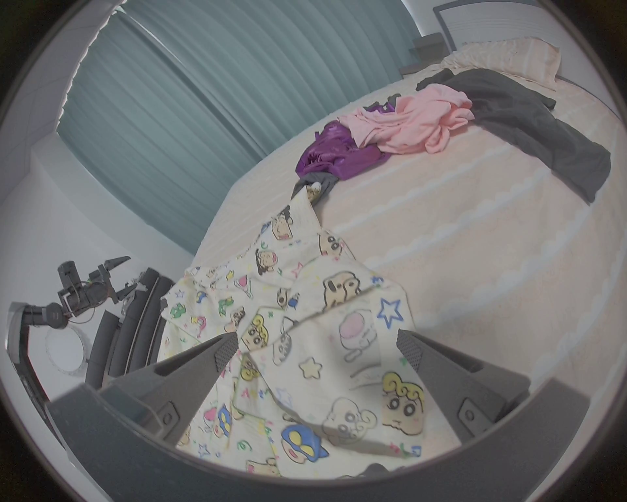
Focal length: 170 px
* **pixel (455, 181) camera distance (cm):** 17
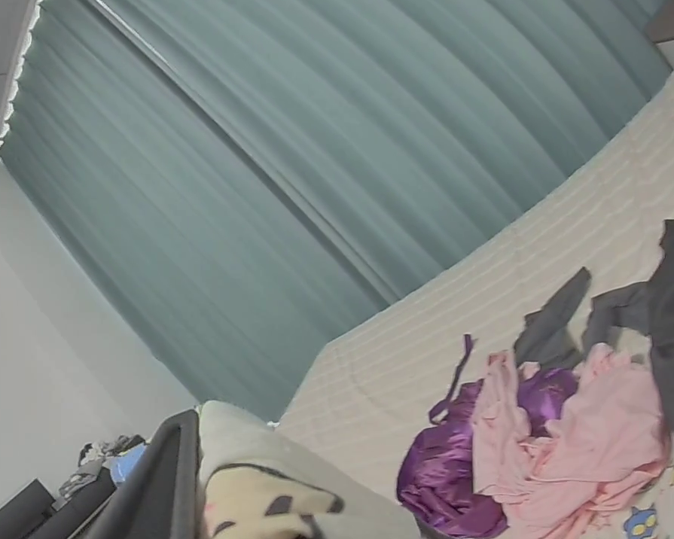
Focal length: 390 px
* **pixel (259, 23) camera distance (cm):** 137
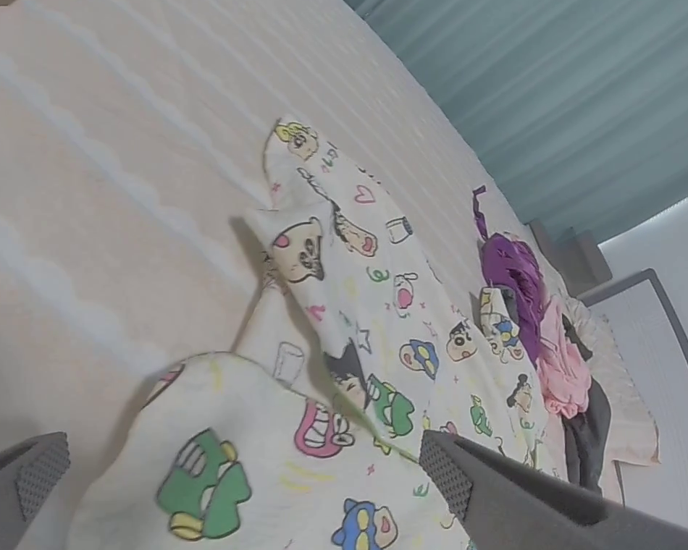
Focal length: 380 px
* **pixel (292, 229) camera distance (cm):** 22
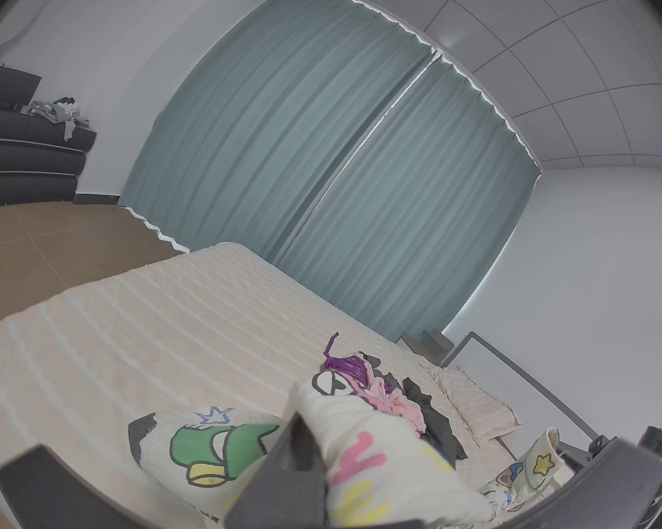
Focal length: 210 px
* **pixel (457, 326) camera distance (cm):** 178
